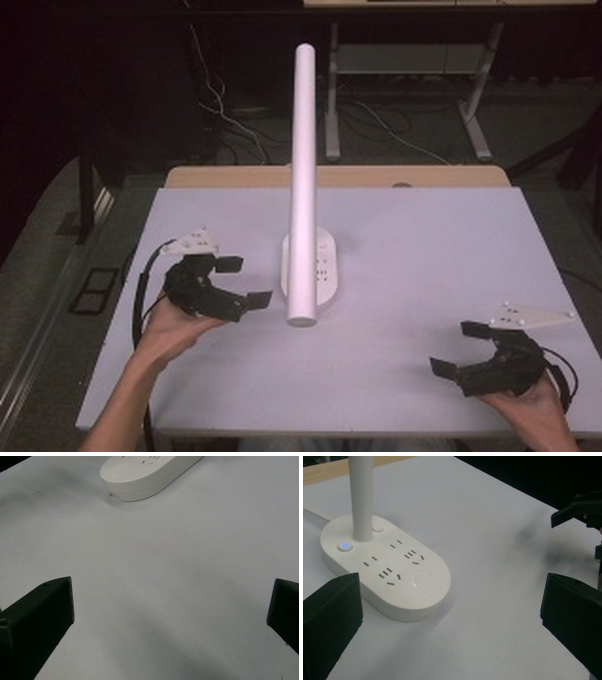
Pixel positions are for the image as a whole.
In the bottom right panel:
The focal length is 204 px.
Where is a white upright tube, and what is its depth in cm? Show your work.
Location: (361, 495)
Edge pixels: (351, 498), (371, 498)
Size in the image = 371 - 351 = 20 px
Actual size ≈ 2.0 cm
Distance = focal length · actual size / size in the image = 204 · 2.0 / 20 = 20.4 cm
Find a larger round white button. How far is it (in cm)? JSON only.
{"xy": [424, 583], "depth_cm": 23.3}
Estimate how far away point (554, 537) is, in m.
0.43
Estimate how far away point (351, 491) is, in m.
0.21
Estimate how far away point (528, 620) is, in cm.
27.3
